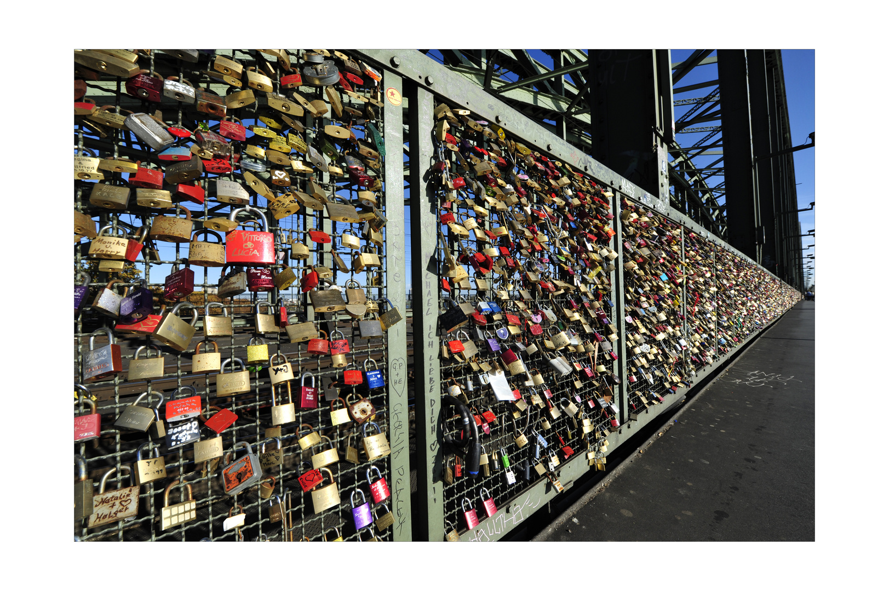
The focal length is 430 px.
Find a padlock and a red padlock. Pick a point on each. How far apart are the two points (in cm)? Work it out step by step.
Padlock: pixel (82, 491), depth ~ 51.1 cm
Red padlock: pixel (250, 242), depth ~ 58.4 cm
Difference in the image plane ~ 34.4 cm
Depth difference = 58.4 - 51.1 = 7.3 cm
Distance = sqrt(difference in the image plane**2 + depth difference**2) = sqrt(34.4**2 + 7.3**2) = 35.2 cm
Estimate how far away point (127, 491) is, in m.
0.53
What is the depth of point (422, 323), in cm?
79.6
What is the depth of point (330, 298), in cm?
66.2
